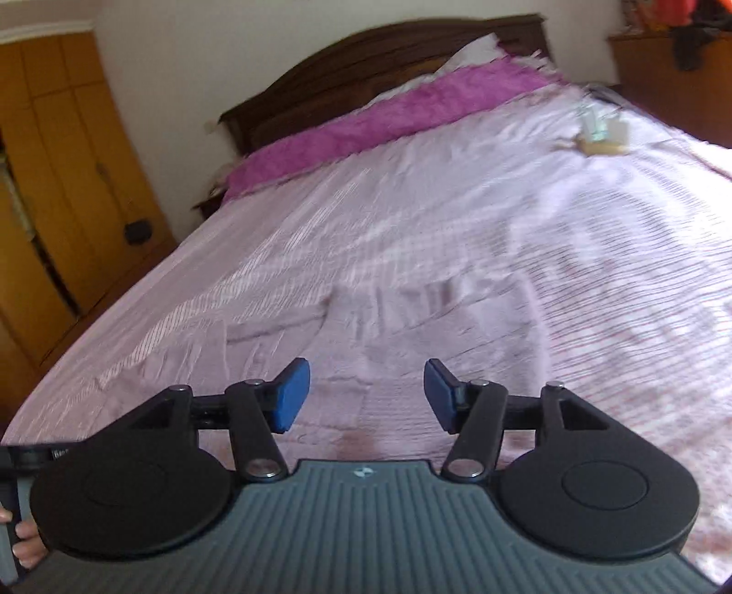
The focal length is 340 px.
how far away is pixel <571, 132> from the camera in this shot ~2.3 feet
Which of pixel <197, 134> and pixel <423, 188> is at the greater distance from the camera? pixel <197, 134>
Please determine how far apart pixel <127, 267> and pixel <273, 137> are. ~4.6 feet
